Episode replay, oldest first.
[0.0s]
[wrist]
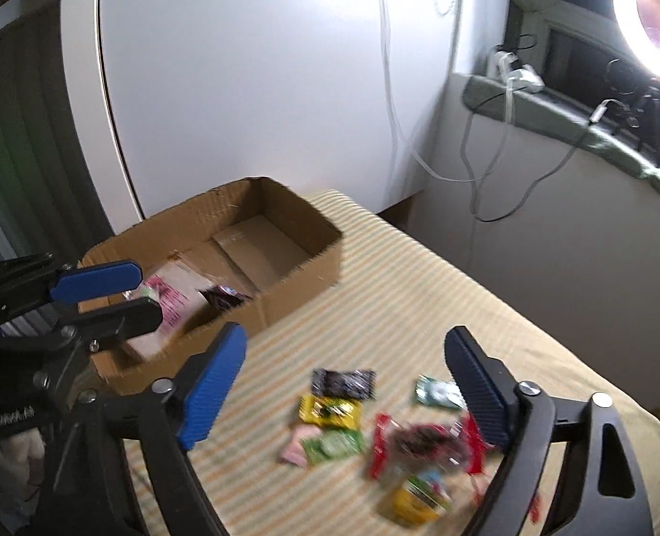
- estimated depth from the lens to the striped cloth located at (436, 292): 31 cm
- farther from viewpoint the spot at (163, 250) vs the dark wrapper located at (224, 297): the spot at (163, 250)
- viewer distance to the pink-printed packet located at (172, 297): 23 cm
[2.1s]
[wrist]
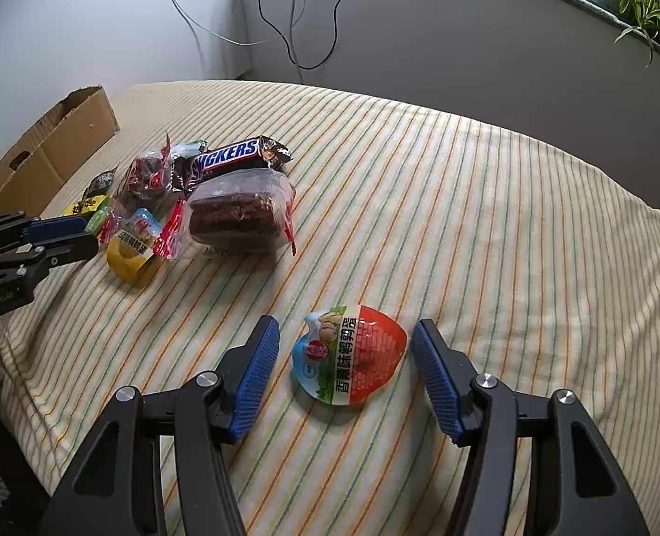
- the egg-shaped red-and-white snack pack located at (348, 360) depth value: 10 cm
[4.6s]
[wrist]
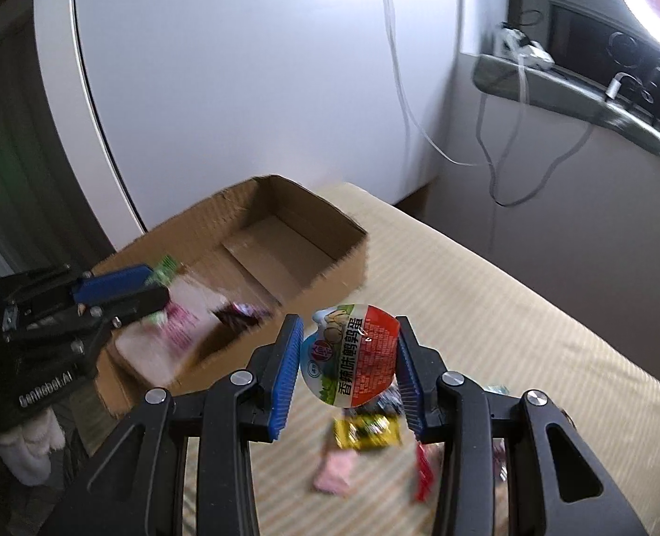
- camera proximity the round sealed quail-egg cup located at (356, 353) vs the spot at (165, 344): the round sealed quail-egg cup located at (356, 353)
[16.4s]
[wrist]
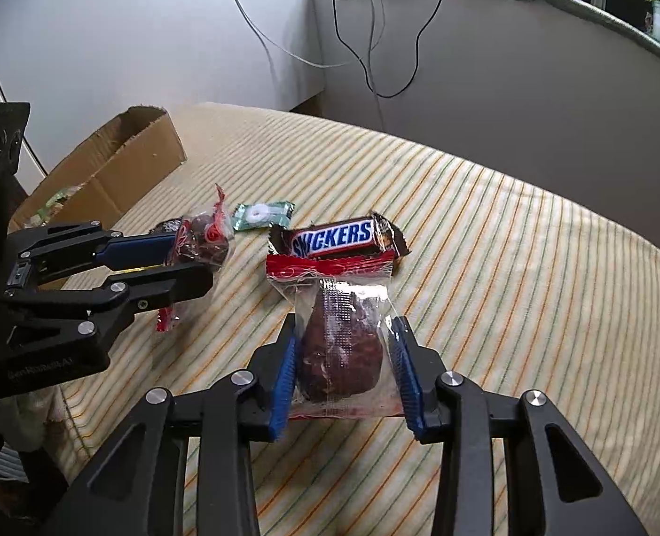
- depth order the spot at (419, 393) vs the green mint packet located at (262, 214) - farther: the green mint packet located at (262, 214)
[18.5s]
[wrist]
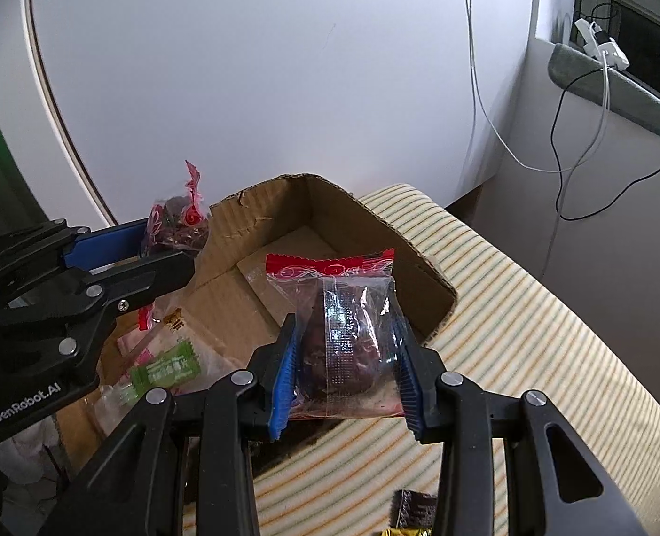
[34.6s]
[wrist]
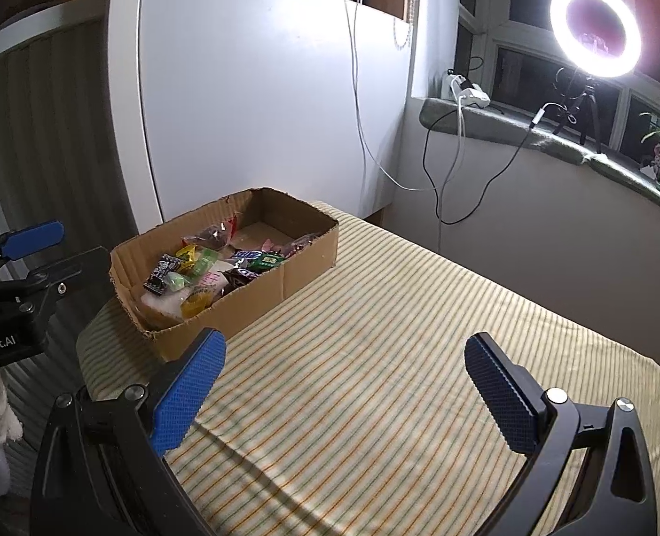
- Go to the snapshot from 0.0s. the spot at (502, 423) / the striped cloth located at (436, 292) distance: 25 cm
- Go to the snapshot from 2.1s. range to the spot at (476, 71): 40 cm
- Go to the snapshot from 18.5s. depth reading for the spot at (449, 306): 15 cm
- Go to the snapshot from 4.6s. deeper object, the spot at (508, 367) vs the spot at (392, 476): the spot at (508, 367)
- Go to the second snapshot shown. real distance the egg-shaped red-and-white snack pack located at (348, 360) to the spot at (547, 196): 18 cm
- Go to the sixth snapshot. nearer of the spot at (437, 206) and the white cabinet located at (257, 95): the white cabinet located at (257, 95)
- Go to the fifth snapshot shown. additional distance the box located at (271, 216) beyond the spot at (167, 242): 13 cm
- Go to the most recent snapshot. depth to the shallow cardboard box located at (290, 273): 31 cm
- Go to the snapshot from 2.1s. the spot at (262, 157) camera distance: 17 cm
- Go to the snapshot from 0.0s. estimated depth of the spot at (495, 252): 61 cm
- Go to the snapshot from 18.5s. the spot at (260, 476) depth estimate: 15 cm
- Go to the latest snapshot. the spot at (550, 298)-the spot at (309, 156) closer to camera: the spot at (309, 156)
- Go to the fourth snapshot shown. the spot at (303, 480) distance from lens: 11 cm
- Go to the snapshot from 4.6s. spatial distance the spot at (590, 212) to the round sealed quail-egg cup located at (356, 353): 59 cm
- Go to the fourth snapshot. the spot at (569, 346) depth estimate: 12 cm
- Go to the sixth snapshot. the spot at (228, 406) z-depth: 22 cm
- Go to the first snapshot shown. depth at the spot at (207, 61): 23 cm
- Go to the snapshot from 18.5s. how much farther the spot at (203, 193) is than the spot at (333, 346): 11 cm
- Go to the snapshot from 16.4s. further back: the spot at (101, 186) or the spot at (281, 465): the spot at (101, 186)
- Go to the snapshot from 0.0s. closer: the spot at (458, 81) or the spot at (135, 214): the spot at (135, 214)
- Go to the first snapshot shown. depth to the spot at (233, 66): 25 cm
